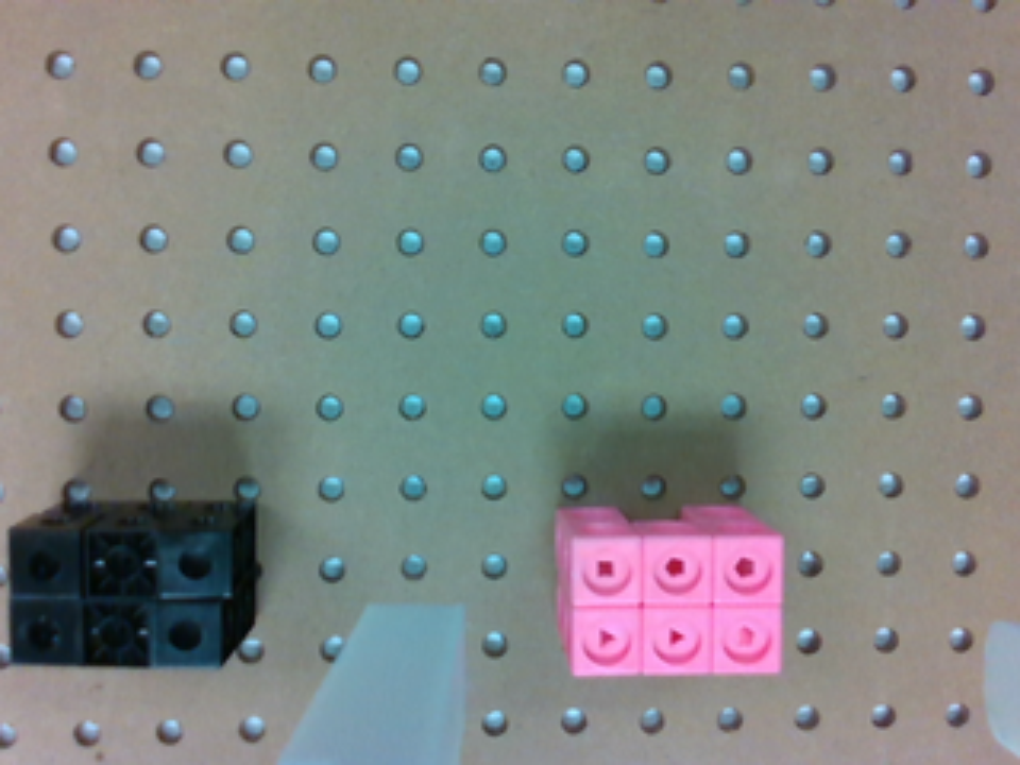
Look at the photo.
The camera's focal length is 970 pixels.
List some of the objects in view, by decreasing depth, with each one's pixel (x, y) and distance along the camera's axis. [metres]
- pink plastic block: [565, 517]; 0.294 m
- pink plastic block: [747, 639]; 0.277 m
- pink plastic block: [677, 642]; 0.274 m
- pink plastic block: [604, 642]; 0.272 m
- pink plastic block: [747, 549]; 0.272 m
- pink plastic block: [677, 553]; 0.271 m
- pink plastic block: [600, 556]; 0.270 m
- black plastic block: [46, 629]; 0.267 m
- black plastic block: [116, 632]; 0.267 m
- black plastic block: [202, 632]; 0.266 m
- black plastic block: [122, 559]; 0.266 m
- black plastic block: [205, 549]; 0.265 m
- black plastic block: [46, 549]; 0.262 m

